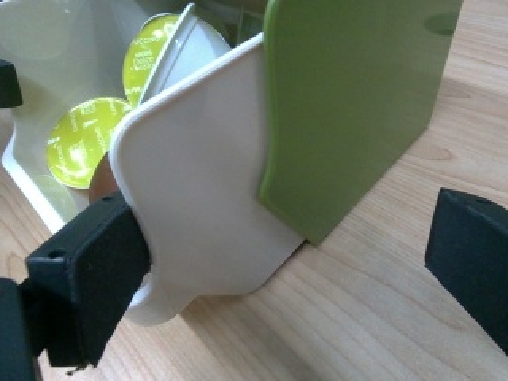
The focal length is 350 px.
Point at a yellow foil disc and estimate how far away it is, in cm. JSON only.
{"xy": [76, 146], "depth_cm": 17.3}
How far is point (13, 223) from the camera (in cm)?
22.7
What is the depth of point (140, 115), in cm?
6.9
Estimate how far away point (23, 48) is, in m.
0.163
